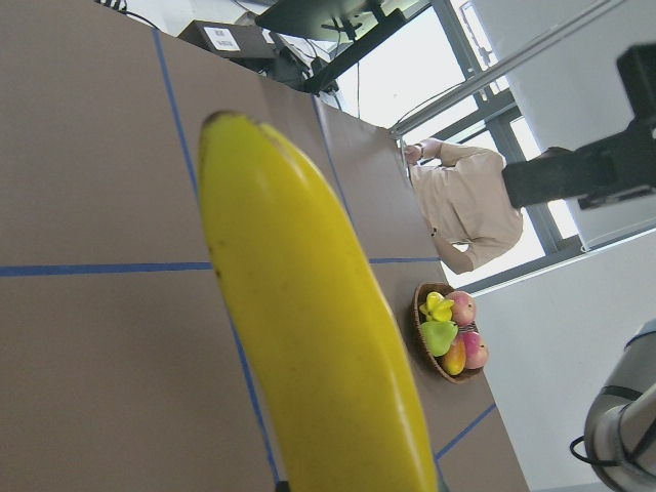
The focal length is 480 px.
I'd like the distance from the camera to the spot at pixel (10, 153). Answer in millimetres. 490 millimetres.
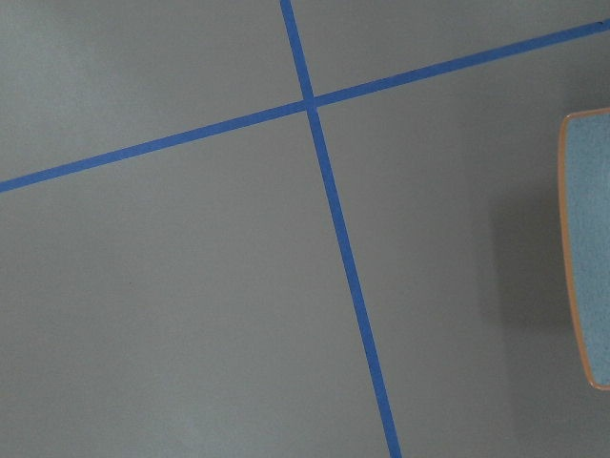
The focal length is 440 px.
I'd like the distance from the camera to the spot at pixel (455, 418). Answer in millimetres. 394 millimetres.
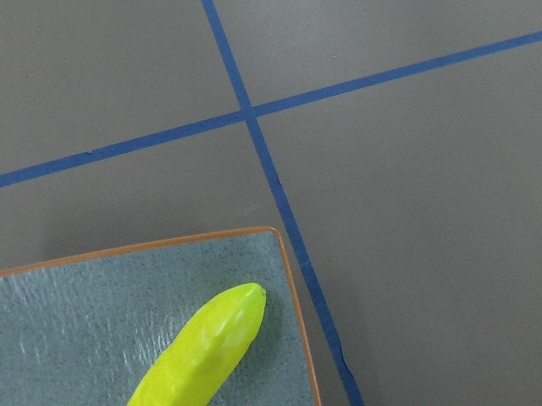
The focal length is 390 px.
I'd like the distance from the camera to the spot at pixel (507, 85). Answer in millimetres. 390 millimetres.
